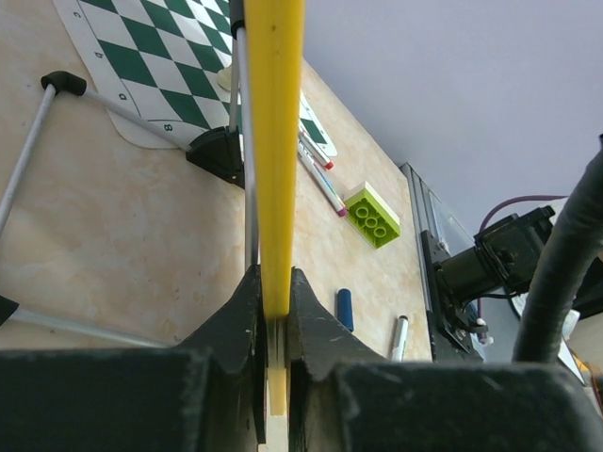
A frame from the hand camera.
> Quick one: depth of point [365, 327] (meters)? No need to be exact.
0.36m
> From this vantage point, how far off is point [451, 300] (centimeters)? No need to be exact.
54cm
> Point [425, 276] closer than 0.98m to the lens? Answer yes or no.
yes
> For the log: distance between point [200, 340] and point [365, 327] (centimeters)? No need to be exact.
30cm
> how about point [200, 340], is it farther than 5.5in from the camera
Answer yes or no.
no
